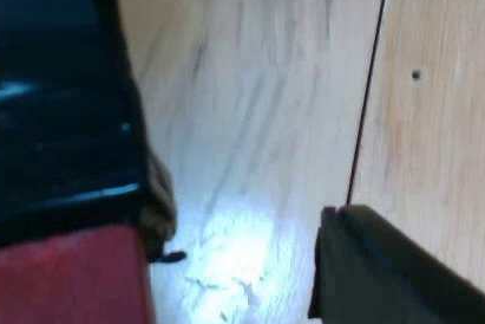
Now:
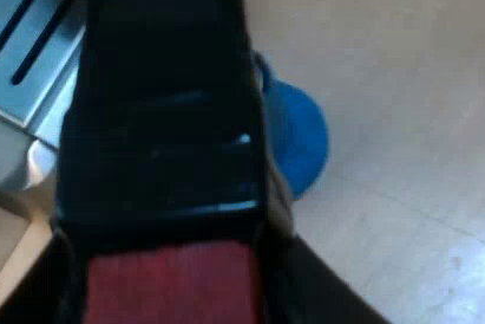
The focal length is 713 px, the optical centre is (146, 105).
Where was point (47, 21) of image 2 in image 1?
out of view
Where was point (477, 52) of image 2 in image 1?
out of view
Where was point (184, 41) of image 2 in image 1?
moved
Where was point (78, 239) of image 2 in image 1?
on the gripper
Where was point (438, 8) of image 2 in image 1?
out of view
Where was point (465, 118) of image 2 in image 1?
out of view
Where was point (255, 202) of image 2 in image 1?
on the gripper
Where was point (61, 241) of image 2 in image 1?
on the gripper
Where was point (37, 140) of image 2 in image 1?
out of view
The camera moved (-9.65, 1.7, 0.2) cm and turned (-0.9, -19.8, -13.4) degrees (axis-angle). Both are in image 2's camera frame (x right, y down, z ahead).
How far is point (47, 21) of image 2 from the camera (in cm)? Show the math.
In image 1: out of view, so can't triangulate
Depth by eye ~ 27.2 cm
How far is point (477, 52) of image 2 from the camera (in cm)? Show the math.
In image 1: out of view, so can't triangulate
Depth by eye ~ 27.8 cm
